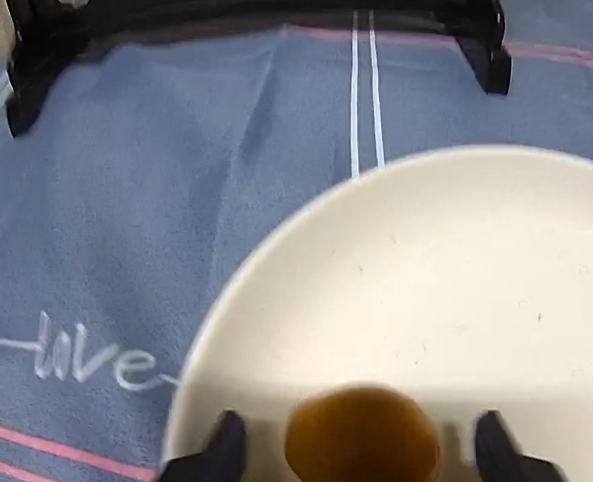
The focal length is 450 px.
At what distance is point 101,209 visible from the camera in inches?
7.91

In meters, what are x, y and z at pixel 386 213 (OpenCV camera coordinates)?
(0.033, -0.010, 0.163)

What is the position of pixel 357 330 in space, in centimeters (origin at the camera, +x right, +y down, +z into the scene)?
(2.0, 3.0, 15.0)

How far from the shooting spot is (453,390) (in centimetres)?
13.8

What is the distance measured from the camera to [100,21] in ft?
0.977

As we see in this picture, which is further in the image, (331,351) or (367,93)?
(367,93)

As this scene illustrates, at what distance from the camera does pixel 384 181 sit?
163mm

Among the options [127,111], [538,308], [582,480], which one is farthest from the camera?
[127,111]

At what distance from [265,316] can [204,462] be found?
5.6 cm

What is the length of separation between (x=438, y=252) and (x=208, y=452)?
11.3 cm

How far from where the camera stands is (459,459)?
0.404 feet

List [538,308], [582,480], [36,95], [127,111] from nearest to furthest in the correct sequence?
1. [582,480]
2. [538,308]
3. [127,111]
4. [36,95]

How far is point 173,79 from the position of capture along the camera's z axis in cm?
27.3

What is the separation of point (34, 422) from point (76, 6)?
0.303m

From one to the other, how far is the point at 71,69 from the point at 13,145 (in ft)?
0.321

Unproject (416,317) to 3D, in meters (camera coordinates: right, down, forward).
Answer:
(0.042, 0.027, 0.154)

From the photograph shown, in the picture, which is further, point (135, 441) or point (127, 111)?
point (127, 111)

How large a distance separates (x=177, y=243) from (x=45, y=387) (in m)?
0.081

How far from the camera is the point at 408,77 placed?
0.922ft

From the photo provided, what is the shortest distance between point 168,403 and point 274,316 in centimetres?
4.6

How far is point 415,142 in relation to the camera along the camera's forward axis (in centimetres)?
23.6

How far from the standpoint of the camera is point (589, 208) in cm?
16.5

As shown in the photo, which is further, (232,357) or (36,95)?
(36,95)
